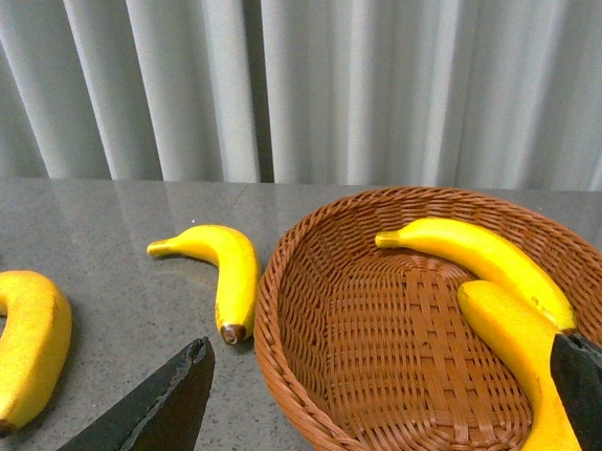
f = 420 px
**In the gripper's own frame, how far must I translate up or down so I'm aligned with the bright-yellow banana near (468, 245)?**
The TCP, moving up or down in the end effector's frame to center on the bright-yellow banana near (468, 245), needs to go 116 mm down.

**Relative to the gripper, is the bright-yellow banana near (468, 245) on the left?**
No.

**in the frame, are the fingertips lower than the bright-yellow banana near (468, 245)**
Yes.

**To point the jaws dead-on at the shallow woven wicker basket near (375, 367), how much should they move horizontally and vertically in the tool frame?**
19 mm to the right and 147 mm down should do it.

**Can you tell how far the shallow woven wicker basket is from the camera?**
The shallow woven wicker basket sits about 293 mm away.

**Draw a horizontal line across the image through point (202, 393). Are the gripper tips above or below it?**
The gripper tips appear above point (202, 393) in the image.

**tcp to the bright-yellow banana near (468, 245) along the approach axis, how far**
Approximately 260 mm.

